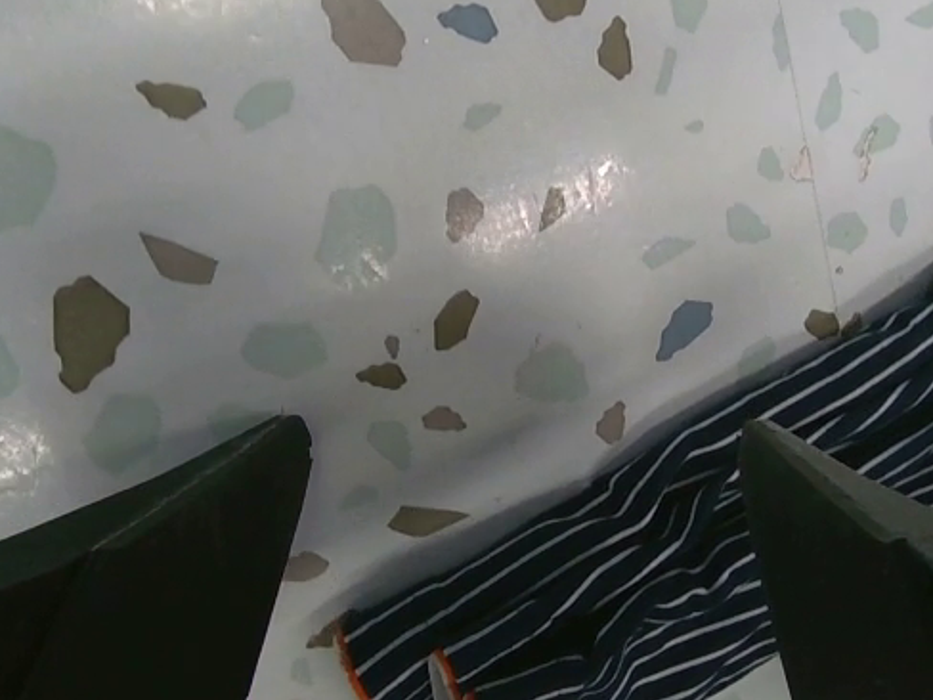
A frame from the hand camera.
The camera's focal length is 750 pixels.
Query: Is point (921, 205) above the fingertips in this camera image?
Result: Yes.
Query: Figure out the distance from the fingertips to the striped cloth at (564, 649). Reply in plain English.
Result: Distance from the fingertips to the striped cloth at (564, 649): 2.7 inches.
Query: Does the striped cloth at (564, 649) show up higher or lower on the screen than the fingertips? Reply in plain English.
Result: In the image, the striped cloth at (564, 649) appears lower than the fingertips.
